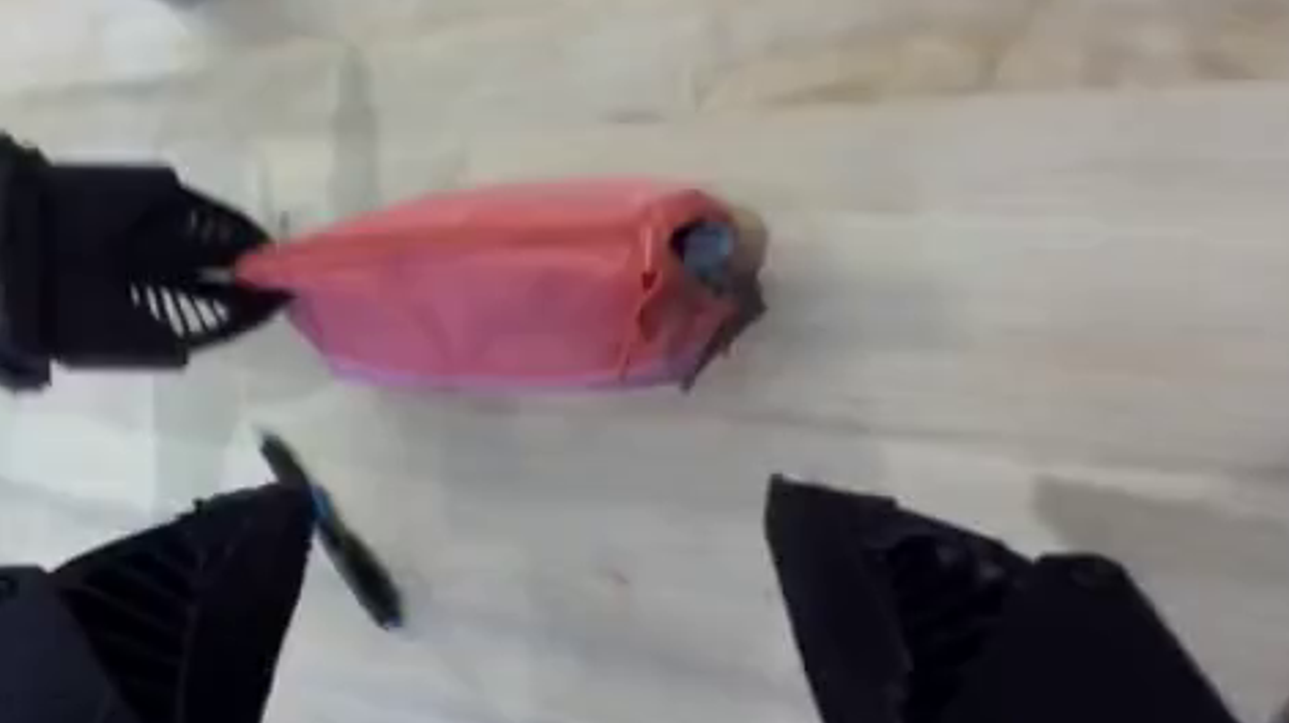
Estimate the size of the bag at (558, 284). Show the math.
Physical size: about 22.6 cm
Edge pixels: (244, 284), (756, 284)
Apparent size = 756 - 244 = 512 px
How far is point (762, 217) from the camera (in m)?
0.426
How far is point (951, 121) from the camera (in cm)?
39.0
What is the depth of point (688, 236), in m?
0.393
